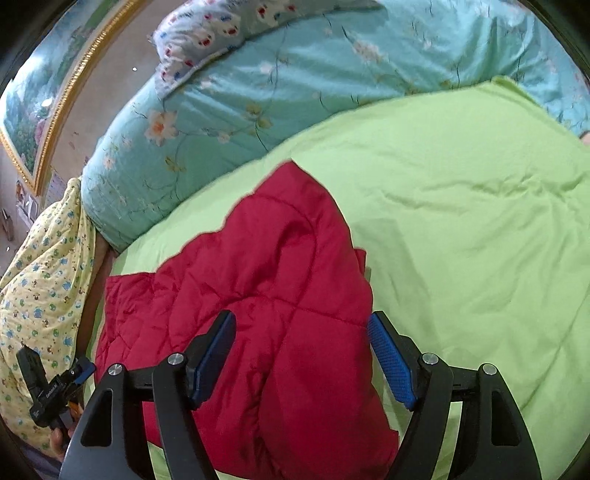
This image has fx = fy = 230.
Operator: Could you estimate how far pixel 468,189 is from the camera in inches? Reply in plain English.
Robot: The depth is 8.5 in.
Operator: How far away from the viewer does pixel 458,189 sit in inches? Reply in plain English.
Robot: Looks like 8.8 in.
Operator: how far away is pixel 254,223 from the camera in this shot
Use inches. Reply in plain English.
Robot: It's roughly 8.4 in from the lens.
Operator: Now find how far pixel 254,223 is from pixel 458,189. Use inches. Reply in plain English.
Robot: Best guess: 9.8 in.
